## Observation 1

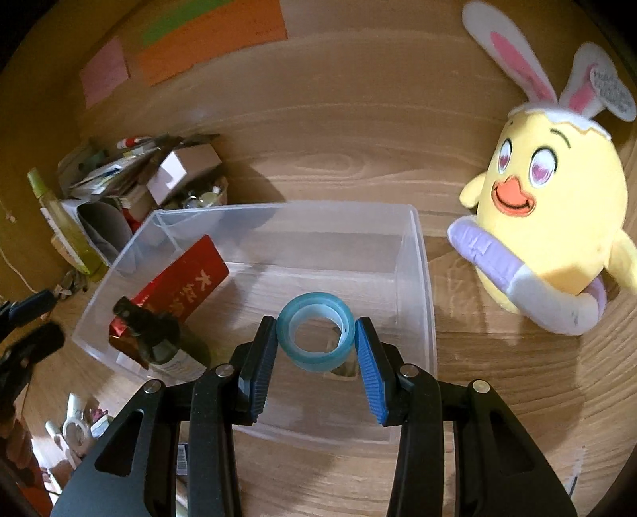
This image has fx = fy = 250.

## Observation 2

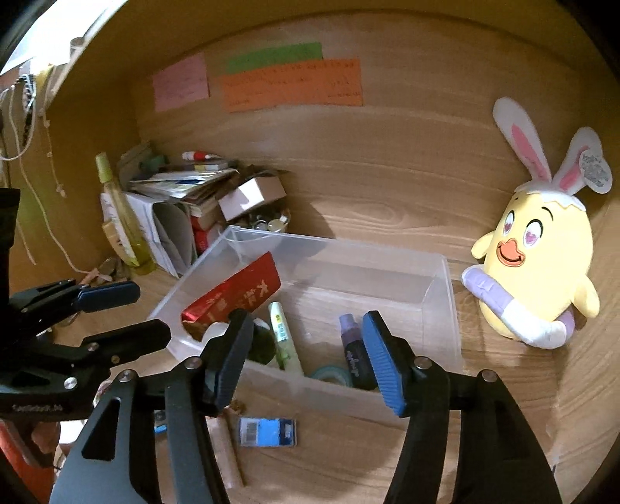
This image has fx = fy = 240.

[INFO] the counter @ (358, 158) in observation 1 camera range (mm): 252
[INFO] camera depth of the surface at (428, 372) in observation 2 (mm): 68
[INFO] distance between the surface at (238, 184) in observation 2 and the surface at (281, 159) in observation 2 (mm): 78
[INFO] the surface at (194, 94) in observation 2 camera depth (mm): 305
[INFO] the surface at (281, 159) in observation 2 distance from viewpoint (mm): 336
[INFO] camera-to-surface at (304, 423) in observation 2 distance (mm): 176
